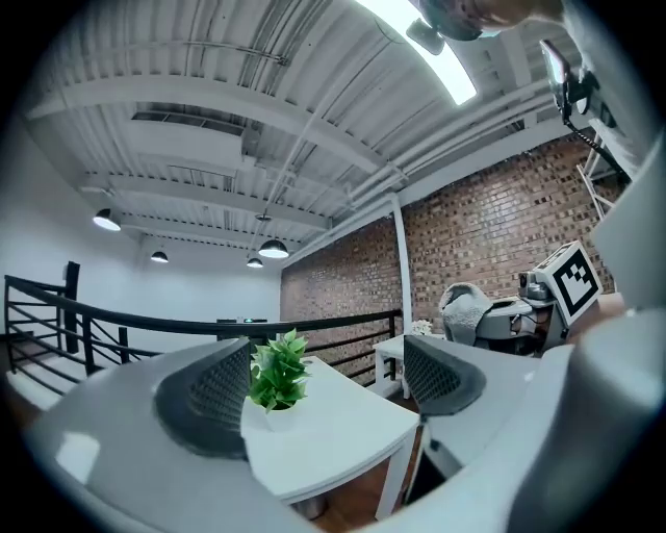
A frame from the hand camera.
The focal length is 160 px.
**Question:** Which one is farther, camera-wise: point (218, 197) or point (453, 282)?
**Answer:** point (218, 197)

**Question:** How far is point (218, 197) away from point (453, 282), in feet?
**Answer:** 12.2 ft

